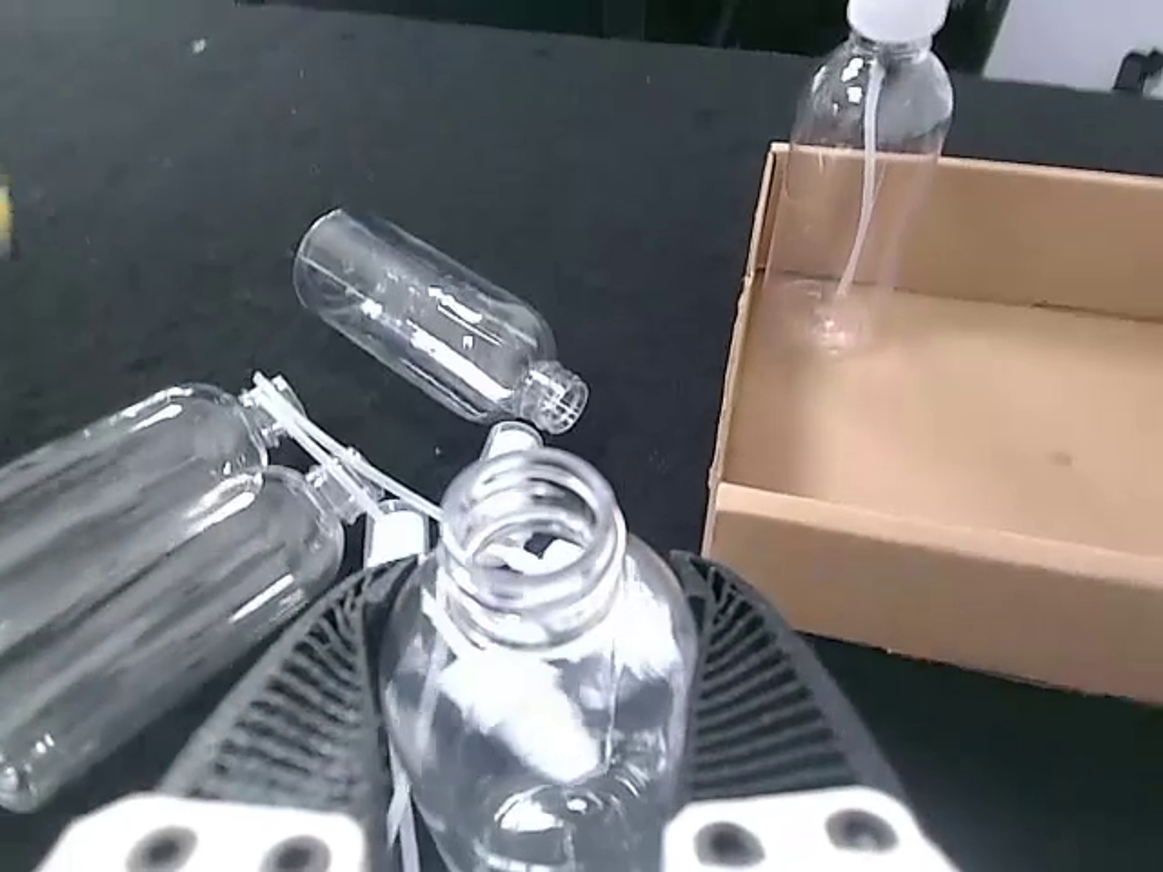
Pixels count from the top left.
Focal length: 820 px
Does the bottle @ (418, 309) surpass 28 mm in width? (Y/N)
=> Y
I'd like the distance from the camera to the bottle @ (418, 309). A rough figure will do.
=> 260 mm
